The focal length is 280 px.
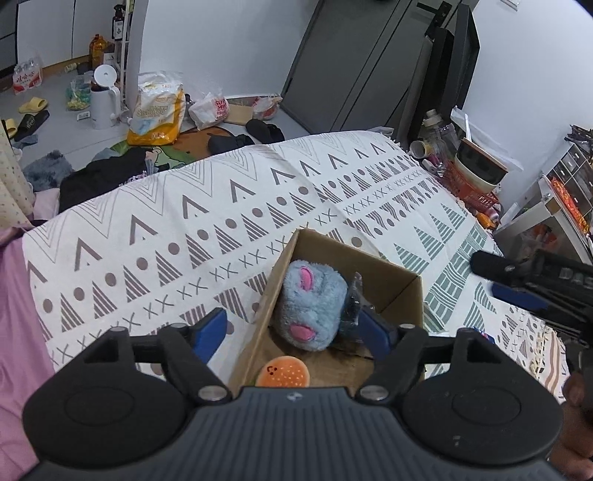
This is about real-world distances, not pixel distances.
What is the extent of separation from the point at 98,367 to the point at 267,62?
161.6cm

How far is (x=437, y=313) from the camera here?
14.57 inches

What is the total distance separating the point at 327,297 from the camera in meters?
0.270

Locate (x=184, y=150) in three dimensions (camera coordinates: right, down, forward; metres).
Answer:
(-0.471, -0.415, 1.067)

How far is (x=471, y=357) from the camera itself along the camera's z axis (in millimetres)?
76

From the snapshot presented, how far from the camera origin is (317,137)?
1.920ft

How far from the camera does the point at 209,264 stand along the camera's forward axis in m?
0.329

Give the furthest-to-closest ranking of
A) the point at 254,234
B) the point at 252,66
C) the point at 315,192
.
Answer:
the point at 252,66, the point at 315,192, the point at 254,234

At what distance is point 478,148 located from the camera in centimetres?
55.4

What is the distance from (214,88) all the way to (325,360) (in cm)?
138.2

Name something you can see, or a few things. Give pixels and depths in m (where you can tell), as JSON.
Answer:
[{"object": "fluffy grey-blue plush", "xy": [313, 302], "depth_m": 0.265}, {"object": "floor", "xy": [67, 122]}, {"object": "small burger-shaped soft toy", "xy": [284, 373], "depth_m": 0.239}, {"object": "open cardboard box", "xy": [398, 276], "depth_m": 0.298}]

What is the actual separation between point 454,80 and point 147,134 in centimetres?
114.1

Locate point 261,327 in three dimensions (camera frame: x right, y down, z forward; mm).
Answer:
(-25, 63, 207)

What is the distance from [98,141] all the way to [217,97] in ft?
1.980

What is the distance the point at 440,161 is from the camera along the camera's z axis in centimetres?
78.4

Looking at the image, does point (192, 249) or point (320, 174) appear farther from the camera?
point (320, 174)

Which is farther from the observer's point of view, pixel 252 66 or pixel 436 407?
pixel 252 66

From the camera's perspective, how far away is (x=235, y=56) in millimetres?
1124
